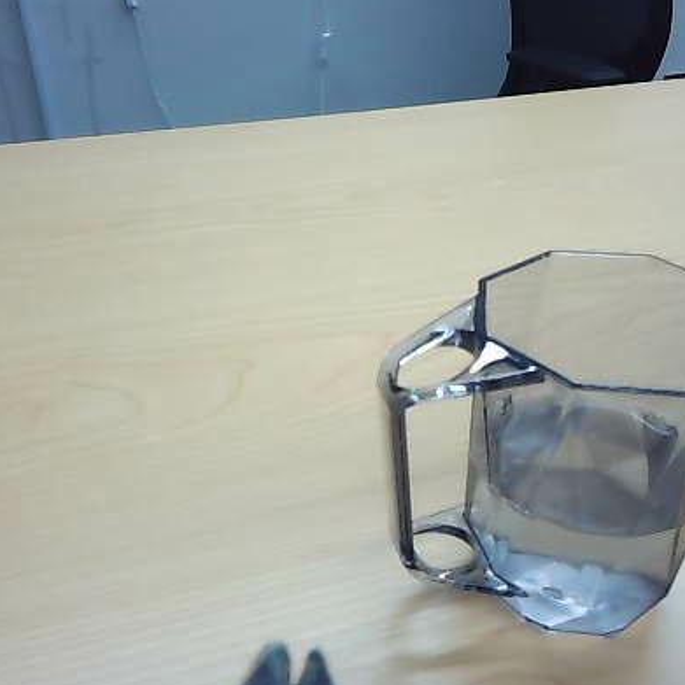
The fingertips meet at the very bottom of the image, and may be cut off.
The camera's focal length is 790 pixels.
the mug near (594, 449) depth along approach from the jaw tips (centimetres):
10.7
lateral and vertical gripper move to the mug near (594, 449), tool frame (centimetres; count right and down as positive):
(6.7, 4.2)
